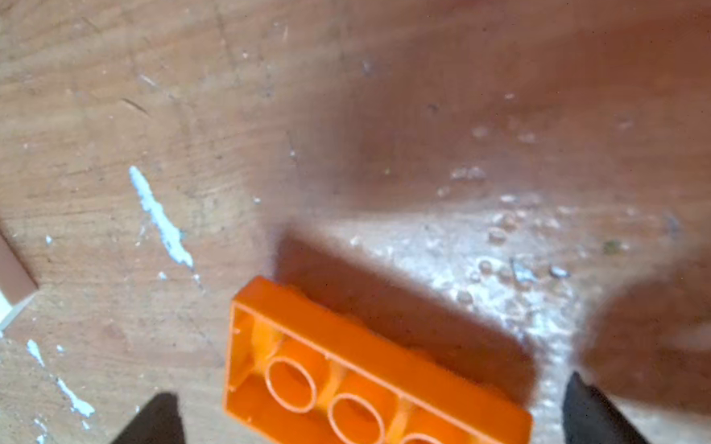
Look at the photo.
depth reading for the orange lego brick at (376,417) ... 12 cm
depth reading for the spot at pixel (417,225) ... 11 cm
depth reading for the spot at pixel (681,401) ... 10 cm
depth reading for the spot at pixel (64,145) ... 15 cm
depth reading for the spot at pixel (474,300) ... 11 cm
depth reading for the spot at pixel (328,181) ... 11 cm
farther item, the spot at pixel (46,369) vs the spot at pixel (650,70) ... the spot at pixel (46,369)
